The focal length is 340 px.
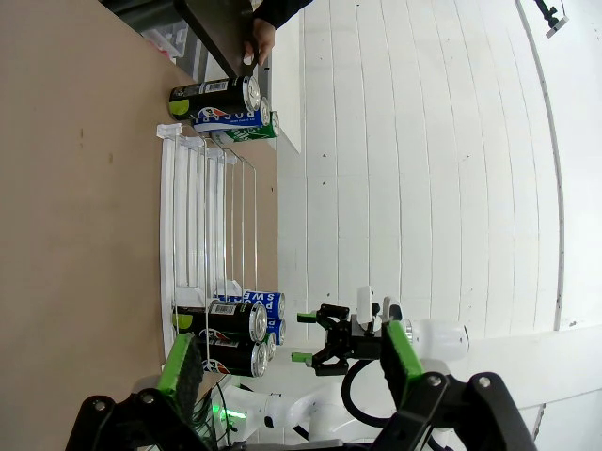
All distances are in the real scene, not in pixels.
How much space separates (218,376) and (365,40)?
7.487 ft

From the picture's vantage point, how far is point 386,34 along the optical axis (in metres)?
2.090

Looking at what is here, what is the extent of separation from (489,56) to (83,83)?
254.6 centimetres

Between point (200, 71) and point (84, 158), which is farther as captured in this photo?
point (200, 71)

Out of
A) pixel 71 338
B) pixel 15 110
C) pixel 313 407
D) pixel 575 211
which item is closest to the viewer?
pixel 15 110

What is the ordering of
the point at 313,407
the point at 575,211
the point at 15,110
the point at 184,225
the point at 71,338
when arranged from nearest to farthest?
the point at 15,110
the point at 71,338
the point at 184,225
the point at 313,407
the point at 575,211

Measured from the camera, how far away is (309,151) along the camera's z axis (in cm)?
219.3

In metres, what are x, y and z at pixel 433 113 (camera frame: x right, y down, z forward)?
(0.886, -0.766, 2.051)

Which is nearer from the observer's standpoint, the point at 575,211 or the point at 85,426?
the point at 85,426

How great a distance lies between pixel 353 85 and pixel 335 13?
2.011 feet

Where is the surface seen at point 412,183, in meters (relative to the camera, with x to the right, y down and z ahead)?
(0.721, -0.288, 2.079)

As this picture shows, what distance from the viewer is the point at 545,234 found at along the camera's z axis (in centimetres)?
189.8

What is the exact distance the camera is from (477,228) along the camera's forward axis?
6.522 feet

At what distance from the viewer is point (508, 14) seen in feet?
6.248

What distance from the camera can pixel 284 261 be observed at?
7.202 feet

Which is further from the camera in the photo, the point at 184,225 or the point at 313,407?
the point at 313,407

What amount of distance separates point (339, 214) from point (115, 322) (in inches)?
73.36

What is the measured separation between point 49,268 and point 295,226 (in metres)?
1.935

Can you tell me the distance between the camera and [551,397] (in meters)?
1.699

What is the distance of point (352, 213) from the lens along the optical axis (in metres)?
2.145

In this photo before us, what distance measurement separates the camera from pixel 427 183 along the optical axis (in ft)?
6.757

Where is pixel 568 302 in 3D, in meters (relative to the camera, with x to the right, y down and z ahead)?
(1.870, 0.507, 1.799)

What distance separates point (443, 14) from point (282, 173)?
1.700 meters
